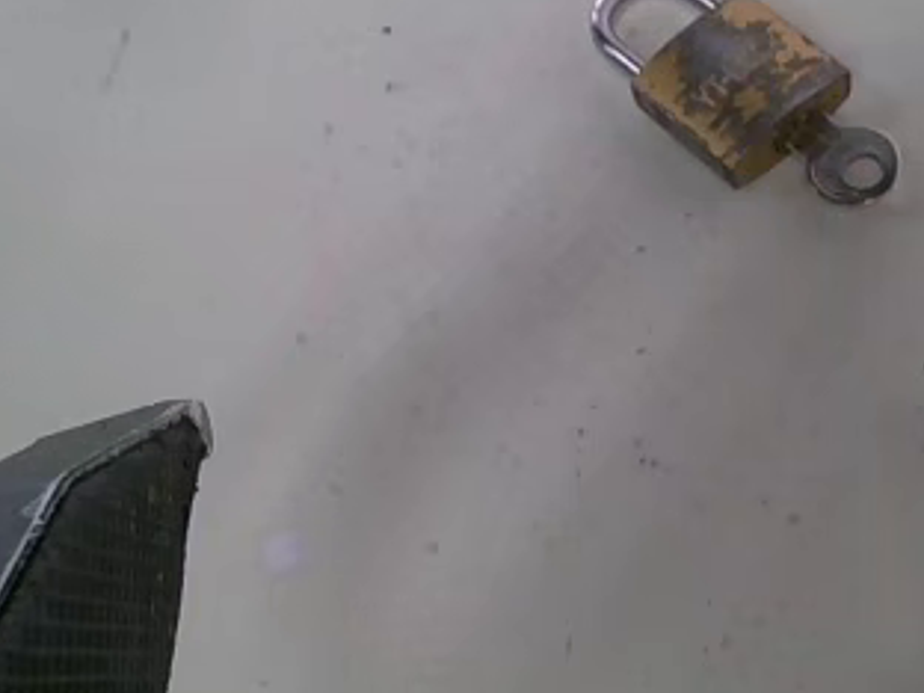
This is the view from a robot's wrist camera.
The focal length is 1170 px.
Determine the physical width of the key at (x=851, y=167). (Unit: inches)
0.4 in
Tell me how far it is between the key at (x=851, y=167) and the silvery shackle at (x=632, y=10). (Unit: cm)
4.5 cm
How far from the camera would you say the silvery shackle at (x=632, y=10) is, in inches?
7.0 in
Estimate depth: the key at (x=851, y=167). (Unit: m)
0.156 m
